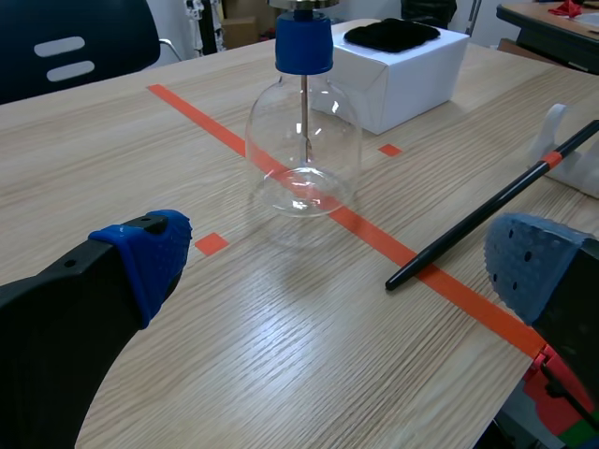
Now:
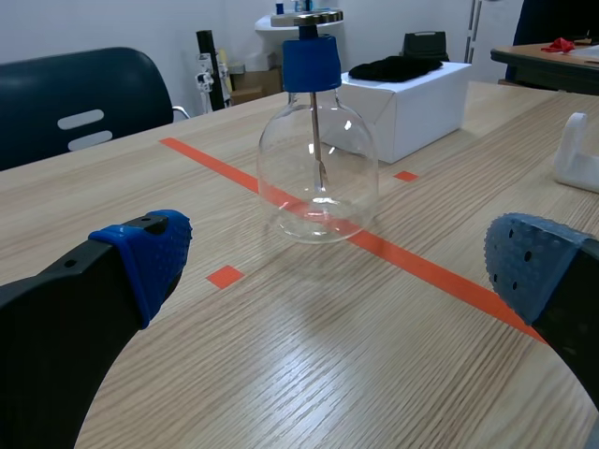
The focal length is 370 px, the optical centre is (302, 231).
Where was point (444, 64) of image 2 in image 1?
[441, 32]
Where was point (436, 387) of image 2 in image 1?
[388, 359]
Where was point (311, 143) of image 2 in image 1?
[299, 123]
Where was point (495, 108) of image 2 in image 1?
[488, 80]
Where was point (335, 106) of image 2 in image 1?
[325, 88]
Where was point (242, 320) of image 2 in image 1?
[226, 288]
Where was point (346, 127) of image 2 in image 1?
[334, 109]
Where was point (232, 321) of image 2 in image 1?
[216, 288]
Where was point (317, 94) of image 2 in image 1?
[308, 77]
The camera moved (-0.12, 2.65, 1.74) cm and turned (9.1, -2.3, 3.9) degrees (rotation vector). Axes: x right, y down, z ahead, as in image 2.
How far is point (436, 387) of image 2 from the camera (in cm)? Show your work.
Match in image 1: (388, 359)
Lens distortion: small
With the camera's turn undone = (388, 359) rotated by (-9.1, 2.3, -3.9) degrees = (422, 424)
Shift in y = 424 - 387 = 37 px
Pixels from centre = 424 - 231 = 193 px
Depth = (focal length · move down - pixels from centre · move ahead) / shift = (370 · 2.65 - 193 · 1.74) / 37 = (980.5 - 335.82) / 37 = 644.68 / 37 = 17.4 cm
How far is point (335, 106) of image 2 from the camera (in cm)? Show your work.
Match in image 1: (325, 88)
Lens distortion: small
With the camera's turn undone = (325, 88) rotated by (-9.1, 2.3, -3.9) degrees = (331, 150)
Shift in y = 150 - 106 = 44 px
Pixels from centre = 150 - 231 = -81 px
Depth = (focal length · move down - pixels from centre · move ahead) / shift = (370 · 2.65 - (-81) · 1.74) / 44 = (980.5 - (-140.94)) / 44 = 1121.44 / 44 = 25.5 cm
